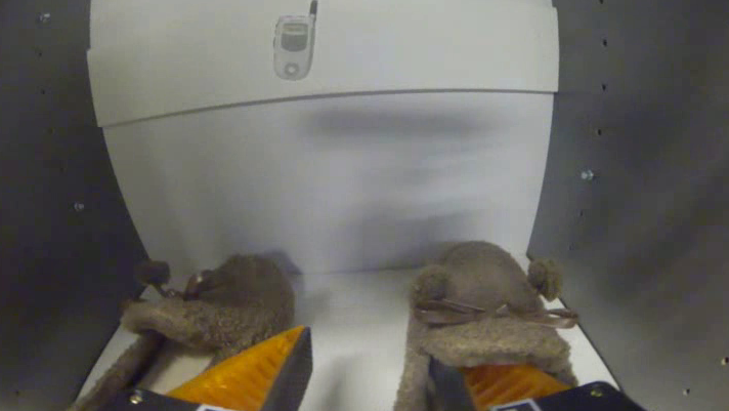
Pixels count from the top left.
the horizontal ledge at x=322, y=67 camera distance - 7.3 in.
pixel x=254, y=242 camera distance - 9.8 in.
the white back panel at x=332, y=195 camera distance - 9.0 in.
